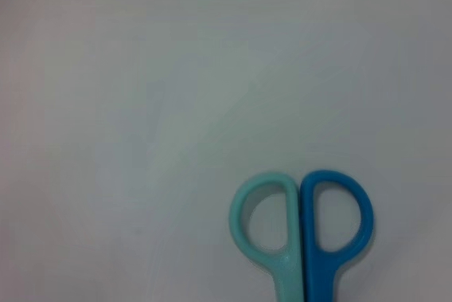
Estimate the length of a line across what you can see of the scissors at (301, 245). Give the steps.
True size ≈ 4.8 cm
Edges: (236, 245), (367, 245)
Size in the image = 367 - 236 = 131 px
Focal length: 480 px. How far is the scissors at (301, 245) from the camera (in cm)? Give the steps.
Depth = focal length × true size / size in the image = 480 × 4.8 / 131 = 17.6 cm
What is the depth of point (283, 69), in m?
0.20
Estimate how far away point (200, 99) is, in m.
0.20
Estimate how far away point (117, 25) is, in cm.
20.1
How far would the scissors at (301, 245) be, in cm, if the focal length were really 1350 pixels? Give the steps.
Depth = focal length × true size / size in the image = 1350 × 4.8 / 131 = 49.5 cm
